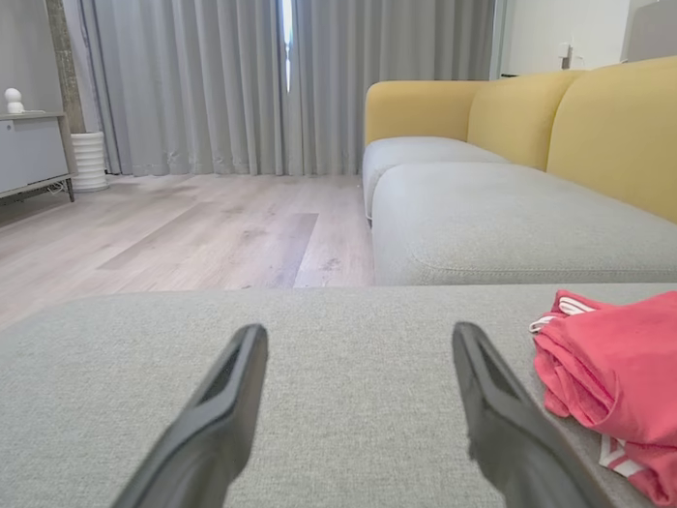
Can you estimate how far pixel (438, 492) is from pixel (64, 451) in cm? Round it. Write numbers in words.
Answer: twenty-one centimetres
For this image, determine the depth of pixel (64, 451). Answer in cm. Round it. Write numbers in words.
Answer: twenty-six centimetres
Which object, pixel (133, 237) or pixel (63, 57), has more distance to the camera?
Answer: pixel (63, 57)
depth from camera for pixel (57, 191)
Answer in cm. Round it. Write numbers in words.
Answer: three hundred ten centimetres
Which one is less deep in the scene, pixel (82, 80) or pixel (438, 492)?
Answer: pixel (438, 492)
